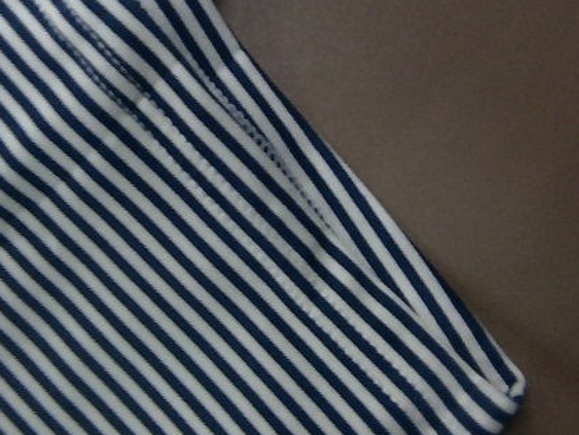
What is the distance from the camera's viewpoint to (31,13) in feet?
0.53

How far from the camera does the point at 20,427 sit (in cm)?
16.8

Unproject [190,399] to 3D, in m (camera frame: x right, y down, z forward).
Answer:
(-0.026, 0.048, 0.171)

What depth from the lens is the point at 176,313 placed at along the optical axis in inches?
6.71

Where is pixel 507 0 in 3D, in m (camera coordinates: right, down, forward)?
(0.059, -0.059, 0.177)

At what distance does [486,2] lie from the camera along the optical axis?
0.581 feet

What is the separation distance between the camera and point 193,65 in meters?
0.17

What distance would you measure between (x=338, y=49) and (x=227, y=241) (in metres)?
0.06

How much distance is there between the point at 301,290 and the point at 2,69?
9.8 cm

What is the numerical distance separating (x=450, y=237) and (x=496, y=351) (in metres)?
0.03

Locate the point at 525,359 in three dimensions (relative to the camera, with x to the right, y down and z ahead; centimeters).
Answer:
(6.3, 3.8, 18.0)

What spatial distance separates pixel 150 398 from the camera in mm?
170

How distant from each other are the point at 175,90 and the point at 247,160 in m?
0.03

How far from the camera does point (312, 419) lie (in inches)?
6.75

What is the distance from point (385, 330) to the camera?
17.3 centimetres

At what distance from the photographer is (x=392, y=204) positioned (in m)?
0.18

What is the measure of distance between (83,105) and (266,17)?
5.5cm

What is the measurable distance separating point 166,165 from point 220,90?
25 millimetres
